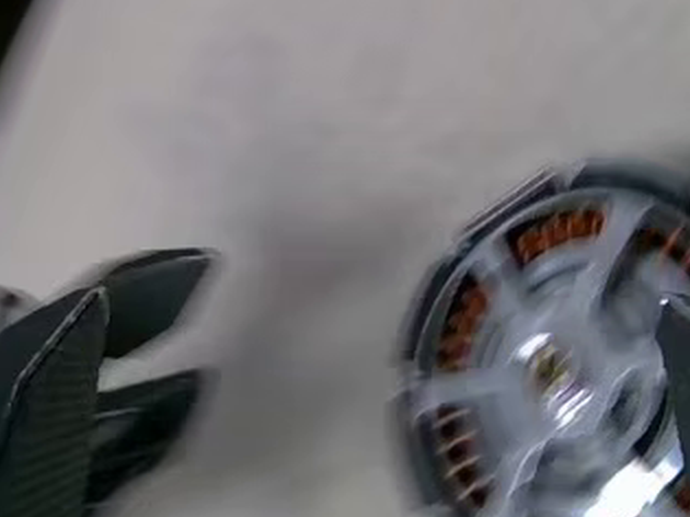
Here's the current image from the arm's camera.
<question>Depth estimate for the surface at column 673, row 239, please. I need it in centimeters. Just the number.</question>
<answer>15.7</answer>
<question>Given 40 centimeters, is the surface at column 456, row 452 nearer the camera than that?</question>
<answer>yes</answer>
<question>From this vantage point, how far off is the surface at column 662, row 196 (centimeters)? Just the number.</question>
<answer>16.0</answer>
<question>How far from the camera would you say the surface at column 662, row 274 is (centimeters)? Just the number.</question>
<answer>15.7</answer>
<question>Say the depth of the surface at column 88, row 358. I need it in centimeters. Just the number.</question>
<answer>9.5</answer>
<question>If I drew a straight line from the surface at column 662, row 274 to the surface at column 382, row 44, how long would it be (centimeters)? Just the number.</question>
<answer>14.4</answer>
